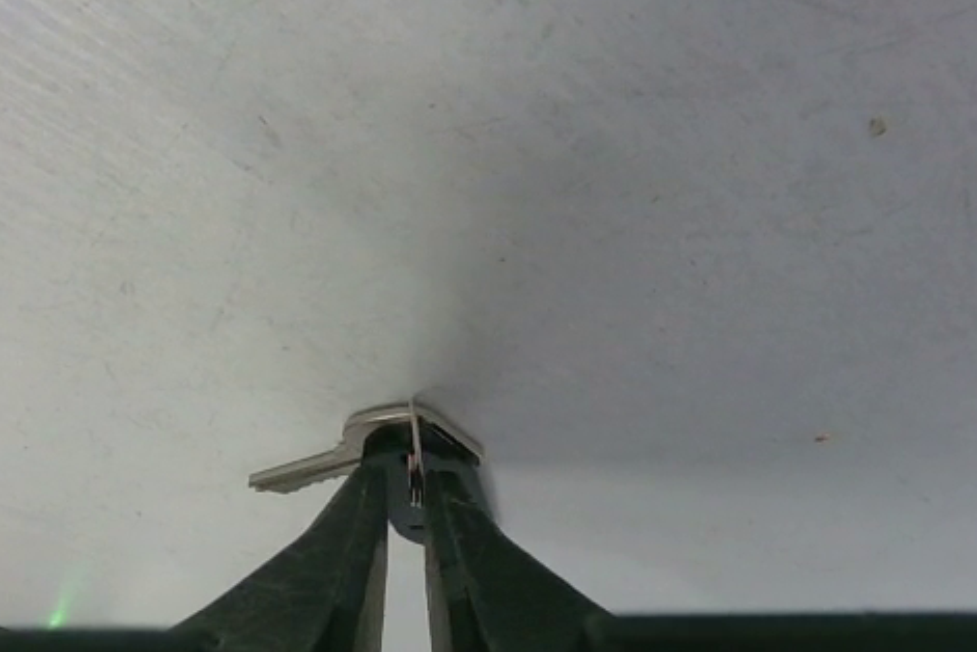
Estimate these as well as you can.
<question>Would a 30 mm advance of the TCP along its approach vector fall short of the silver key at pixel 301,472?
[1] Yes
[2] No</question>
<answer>[2] No</answer>
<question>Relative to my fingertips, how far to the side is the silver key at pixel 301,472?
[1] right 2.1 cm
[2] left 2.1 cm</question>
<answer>[2] left 2.1 cm</answer>
